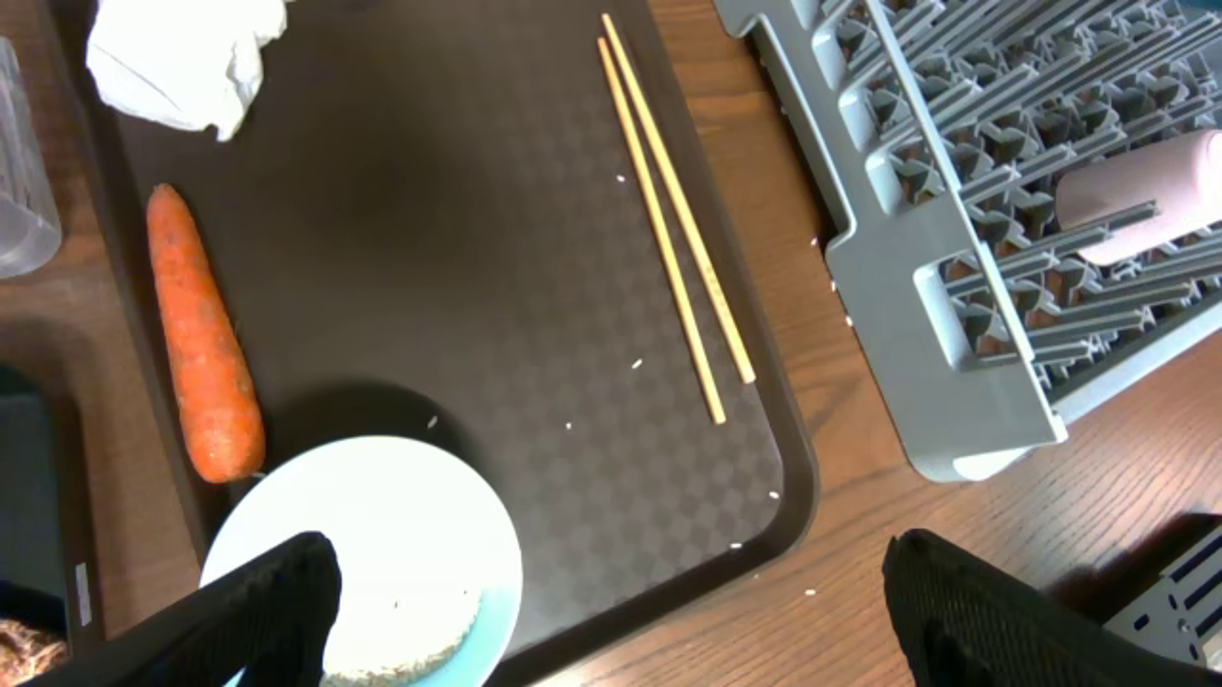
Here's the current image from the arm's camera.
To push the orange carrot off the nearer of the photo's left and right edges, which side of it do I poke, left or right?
right
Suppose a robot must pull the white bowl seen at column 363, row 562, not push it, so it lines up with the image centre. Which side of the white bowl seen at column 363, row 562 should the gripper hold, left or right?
right
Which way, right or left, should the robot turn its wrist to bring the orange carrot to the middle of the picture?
left
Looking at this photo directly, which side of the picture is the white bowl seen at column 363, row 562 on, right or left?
left
